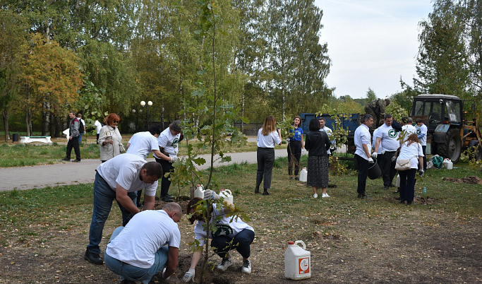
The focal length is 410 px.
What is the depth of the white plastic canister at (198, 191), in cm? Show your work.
Opposite edges: (199, 184), (199, 197)
Real span ≈ 25.2 cm
Span in pixels = 197 - 184 = 13 px
Depth = focal length × real span / span in pixels = 410 × 25.2 / 13 = 794.8 cm
